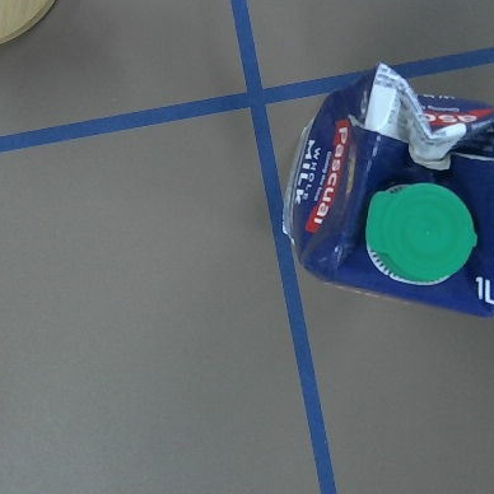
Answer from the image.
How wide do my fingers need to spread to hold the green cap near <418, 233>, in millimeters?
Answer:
36
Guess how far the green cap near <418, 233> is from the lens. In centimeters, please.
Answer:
19
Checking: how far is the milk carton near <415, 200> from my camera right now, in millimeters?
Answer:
189
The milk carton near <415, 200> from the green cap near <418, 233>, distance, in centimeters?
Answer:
1
